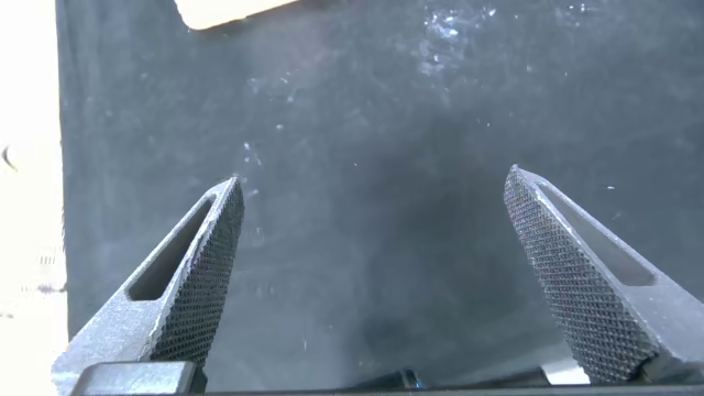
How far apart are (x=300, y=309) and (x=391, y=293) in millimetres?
85

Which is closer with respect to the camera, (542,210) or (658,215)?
(542,210)

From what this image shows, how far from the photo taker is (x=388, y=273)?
33.4cm

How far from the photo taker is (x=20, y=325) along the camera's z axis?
2.176ft

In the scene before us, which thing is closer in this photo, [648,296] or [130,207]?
[648,296]

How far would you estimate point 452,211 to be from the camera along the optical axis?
13.66 inches

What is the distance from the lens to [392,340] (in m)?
0.316

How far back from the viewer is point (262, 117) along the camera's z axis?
400 mm

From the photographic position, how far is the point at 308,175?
372 mm

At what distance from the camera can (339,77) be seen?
0.407 m

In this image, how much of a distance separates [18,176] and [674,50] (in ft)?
3.719

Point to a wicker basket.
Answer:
[227, 11]

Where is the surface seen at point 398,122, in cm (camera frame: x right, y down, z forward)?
(5.8, -8.0, 38.2)

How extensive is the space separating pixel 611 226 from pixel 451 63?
23.0 centimetres

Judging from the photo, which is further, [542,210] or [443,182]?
[443,182]

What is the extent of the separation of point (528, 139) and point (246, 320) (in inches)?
13.05

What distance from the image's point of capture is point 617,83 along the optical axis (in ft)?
1.218

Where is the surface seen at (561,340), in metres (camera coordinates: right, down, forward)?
(0.188, 0.125, 0.306)
